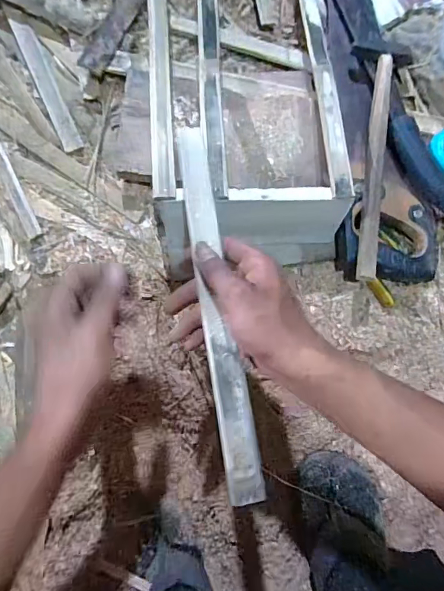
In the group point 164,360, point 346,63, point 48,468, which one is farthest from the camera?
point 346,63

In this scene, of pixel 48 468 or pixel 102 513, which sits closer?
pixel 48 468

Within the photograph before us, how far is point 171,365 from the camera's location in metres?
0.480

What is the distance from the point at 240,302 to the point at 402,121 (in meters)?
0.338

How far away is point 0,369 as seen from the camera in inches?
19.20

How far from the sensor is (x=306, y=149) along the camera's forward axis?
49.1 cm

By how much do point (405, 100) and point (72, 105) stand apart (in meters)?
0.407

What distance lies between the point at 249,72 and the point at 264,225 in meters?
0.200

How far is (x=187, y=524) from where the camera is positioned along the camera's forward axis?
48.7 centimetres

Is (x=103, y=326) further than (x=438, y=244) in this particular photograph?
No

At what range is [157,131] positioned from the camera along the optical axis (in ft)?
1.464

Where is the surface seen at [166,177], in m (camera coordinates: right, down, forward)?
(-0.052, -0.112, 0.425)

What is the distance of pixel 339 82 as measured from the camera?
0.538 metres

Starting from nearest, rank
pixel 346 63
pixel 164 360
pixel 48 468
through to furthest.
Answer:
1. pixel 48 468
2. pixel 164 360
3. pixel 346 63

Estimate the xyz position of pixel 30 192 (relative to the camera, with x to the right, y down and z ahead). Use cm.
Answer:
(-22.0, -11.9, 52.0)

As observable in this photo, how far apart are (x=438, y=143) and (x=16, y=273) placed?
508 millimetres

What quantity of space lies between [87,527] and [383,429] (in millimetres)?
357

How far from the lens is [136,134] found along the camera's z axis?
486 mm

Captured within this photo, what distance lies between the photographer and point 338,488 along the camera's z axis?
489 mm

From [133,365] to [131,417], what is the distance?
2.50 inches

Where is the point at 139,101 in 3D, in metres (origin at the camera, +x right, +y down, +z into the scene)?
(-0.089, -0.212, 0.491)

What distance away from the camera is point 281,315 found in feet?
1.050
